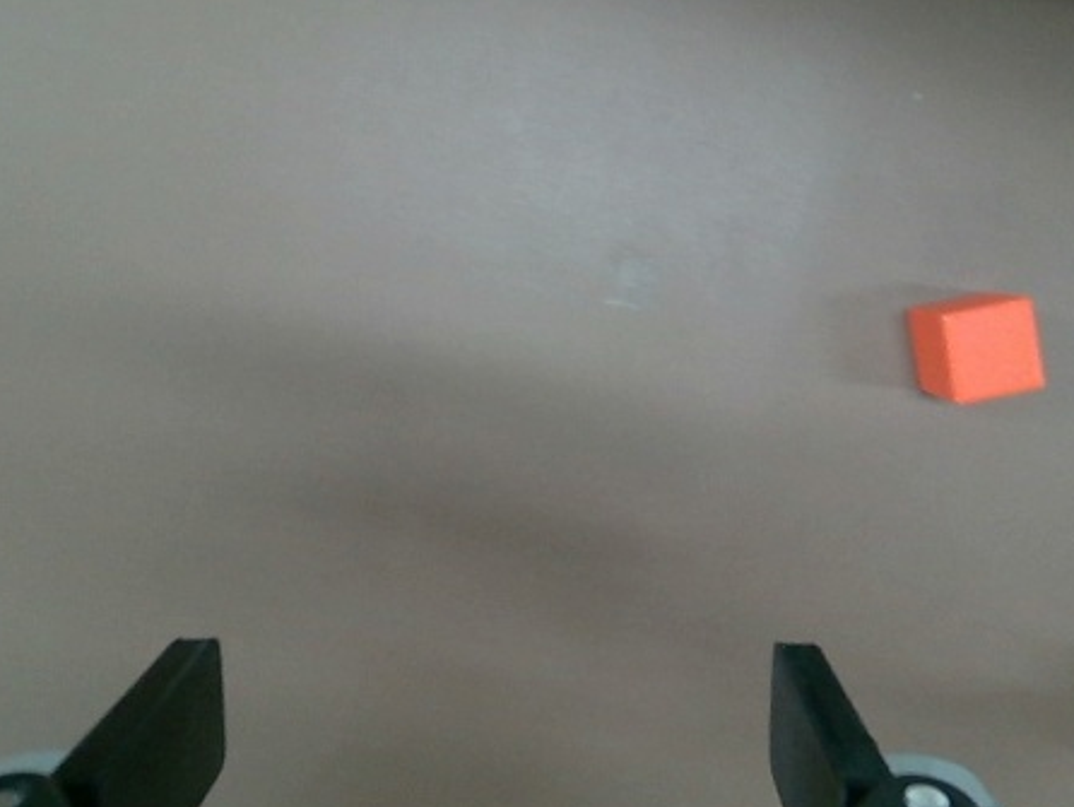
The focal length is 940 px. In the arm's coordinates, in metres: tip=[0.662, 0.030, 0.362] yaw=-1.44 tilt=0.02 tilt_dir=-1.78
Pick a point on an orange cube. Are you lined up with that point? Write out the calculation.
Orange cube: pixel (976, 343)
Spot straight below the gripper: (529, 358)
Gap right in the image ≈ 0.239 m
Gap up in the image ≈ 0.010 m
Image right, in the arm's axes = (cos(yaw), sin(yaw)) = (cos(-1.44), sin(-1.44)) = (0.130, -0.991)
Image up, in the arm's axes = (-sin(yaw), cos(yaw)) = (0.991, 0.130)
Move = gap right · image right + gap up · image up = 0.239 · (0.130, -0.991) + 0.010 · (0.991, 0.130) = (0.041, -0.236) m
Goal = tip + move = (0.662, 0.030) + (0.041, -0.236) = (0.703, -0.206) m
Distance to move = √(0.041² + (-0.236)²) = 0.240 m
Lined up (within 0.02 m)? 0.240 ≥ 0.02, so no
